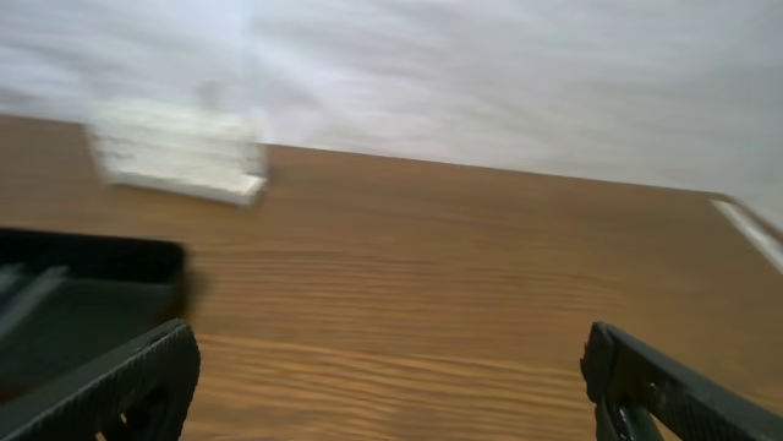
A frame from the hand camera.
Question: Say how far the tool tip is from the rack at x=178, y=154.
Answer: 42.7 centimetres

Question: Sideways distance, fingertips to the tray at x=91, y=260?
Answer: left 26.2 centimetres

Question: How far forward of the tool tip is the tray at x=91, y=260, along the tool axis?
Answer: 17.4 centimetres

